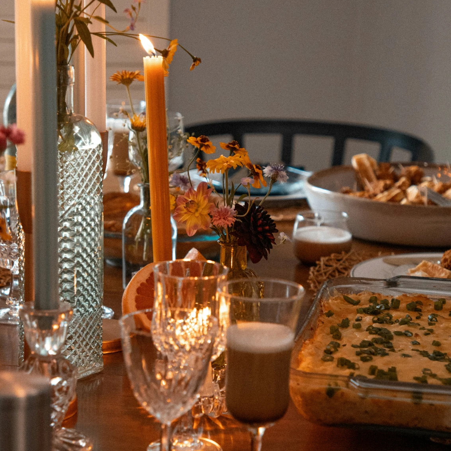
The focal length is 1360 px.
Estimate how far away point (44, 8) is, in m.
0.907
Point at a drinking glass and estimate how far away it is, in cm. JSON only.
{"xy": [258, 365], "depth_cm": 94.1}
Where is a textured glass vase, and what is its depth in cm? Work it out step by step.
Location: (80, 228)
Endpoints: (68, 66), (88, 373)
Apparent size = √((88 − 68)² + (373 − 66)²) = 308 px
True size ≈ 24.9 cm
Depth = focal length × true size ÷ apparent size = 1360 × 24.9 ÷ 308 = 109.9 cm
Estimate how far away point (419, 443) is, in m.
1.035
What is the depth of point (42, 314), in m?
0.943
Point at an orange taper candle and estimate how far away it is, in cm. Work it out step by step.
Location: (158, 153)
Endpoints: (147, 38), (163, 259)
Apparent size = √((163 − 147)² + (259 − 38)²) = 222 px
True size ≈ 17.5 cm
Depth = focal length × true size ÷ apparent size = 1360 × 17.5 ÷ 222 = 107.2 cm
